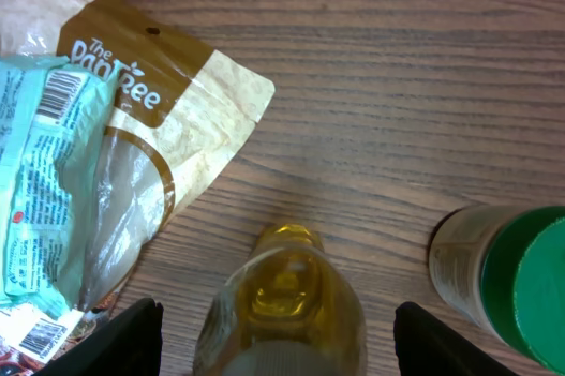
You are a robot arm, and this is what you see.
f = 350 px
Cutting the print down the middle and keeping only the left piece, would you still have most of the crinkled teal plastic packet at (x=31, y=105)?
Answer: yes
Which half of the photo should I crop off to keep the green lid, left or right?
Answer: left
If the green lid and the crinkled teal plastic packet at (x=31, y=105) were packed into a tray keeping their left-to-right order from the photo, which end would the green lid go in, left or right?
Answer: right
